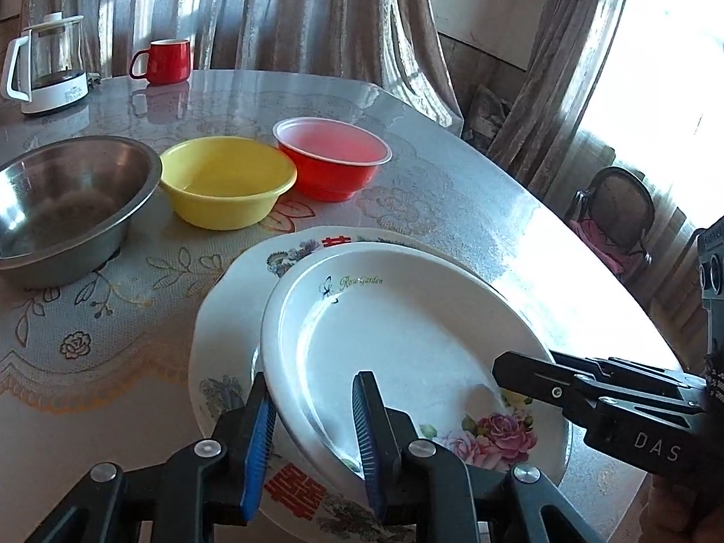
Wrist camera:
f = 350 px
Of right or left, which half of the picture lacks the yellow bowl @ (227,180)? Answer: Right
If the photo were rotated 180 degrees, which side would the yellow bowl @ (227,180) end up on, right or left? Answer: Right
